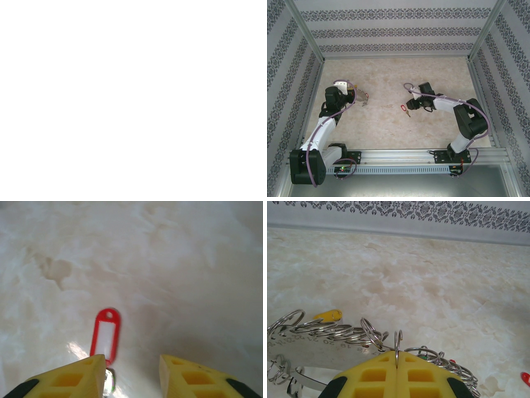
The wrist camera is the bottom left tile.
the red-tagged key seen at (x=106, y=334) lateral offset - 2 cm to the left
